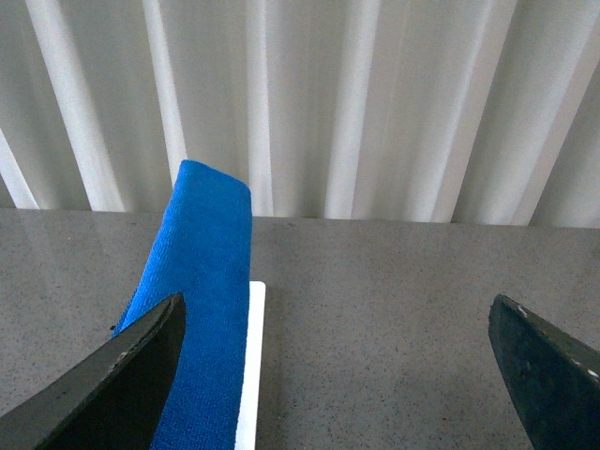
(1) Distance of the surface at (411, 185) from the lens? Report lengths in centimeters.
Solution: Approx. 68.7 centimeters.
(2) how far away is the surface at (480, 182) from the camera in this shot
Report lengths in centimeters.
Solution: Approx. 69.3 centimeters.
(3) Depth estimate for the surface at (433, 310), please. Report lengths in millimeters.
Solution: Approx. 501 millimeters.
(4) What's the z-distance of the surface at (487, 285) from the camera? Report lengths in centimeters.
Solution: Approx. 55.4 centimeters.
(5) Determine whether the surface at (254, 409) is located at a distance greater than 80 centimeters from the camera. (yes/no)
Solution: No.
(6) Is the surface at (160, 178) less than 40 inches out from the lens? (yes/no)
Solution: Yes.
